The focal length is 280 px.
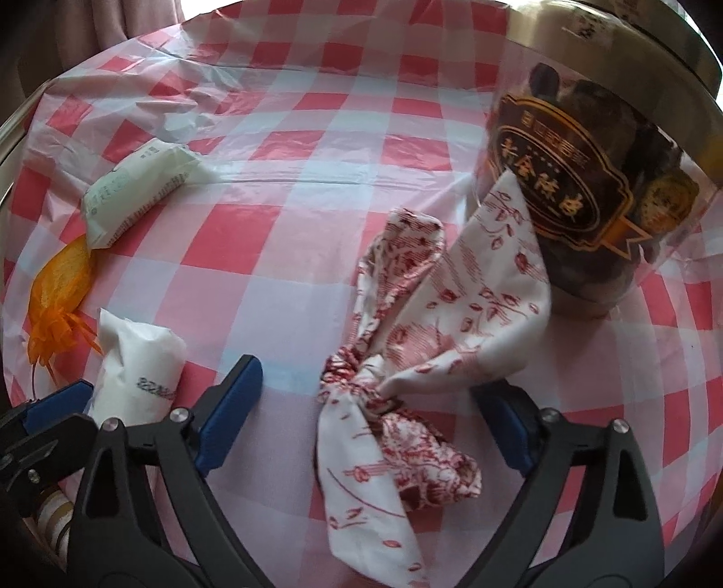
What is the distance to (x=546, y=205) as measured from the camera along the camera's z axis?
0.096m

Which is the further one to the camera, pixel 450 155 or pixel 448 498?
pixel 450 155

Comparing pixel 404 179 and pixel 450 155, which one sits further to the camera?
pixel 450 155

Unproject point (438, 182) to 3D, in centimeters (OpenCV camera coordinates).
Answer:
(5.3, -7.2, 18.6)

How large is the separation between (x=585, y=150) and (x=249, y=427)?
0.174 meters

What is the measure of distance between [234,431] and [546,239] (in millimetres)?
146

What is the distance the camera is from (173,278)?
0.469 feet

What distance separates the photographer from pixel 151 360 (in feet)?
0.294

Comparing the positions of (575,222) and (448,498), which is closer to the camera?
(448,498)

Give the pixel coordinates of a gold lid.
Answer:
(629, 56)

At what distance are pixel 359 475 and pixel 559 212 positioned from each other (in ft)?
0.389

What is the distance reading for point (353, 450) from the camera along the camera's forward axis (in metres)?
0.068

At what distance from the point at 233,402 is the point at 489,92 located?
1.424 feet

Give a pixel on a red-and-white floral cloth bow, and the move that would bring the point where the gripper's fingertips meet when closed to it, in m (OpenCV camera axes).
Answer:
[407,362], offset (0.013, -0.010, -0.039)

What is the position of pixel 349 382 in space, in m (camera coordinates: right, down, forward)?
(-0.005, 0.034, 0.090)

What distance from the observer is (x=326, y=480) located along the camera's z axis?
0.066 metres

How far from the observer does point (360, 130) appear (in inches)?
9.06

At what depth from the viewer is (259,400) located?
0.109 metres

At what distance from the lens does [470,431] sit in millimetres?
101
